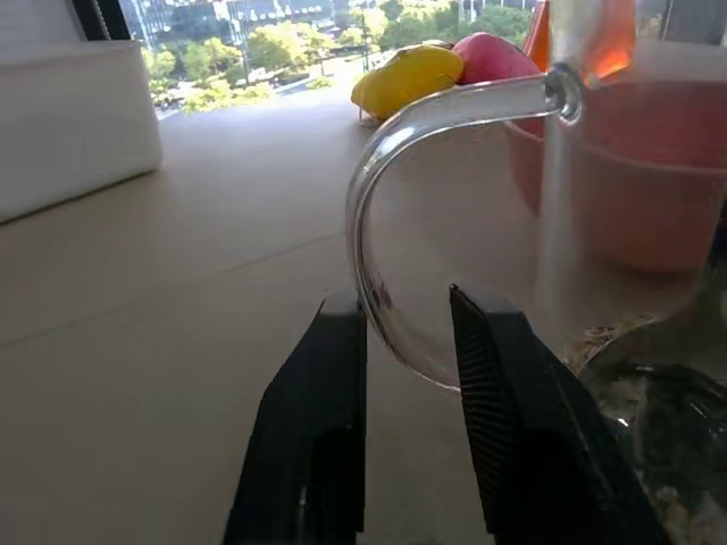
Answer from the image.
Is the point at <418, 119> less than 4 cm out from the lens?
No.

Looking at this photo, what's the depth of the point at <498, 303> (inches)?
3.4 in.

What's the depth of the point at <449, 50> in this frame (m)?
0.371 m.

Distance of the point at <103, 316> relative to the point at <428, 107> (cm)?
17.1 cm.

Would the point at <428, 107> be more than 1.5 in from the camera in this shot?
Yes.

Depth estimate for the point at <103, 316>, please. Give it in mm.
192 mm.

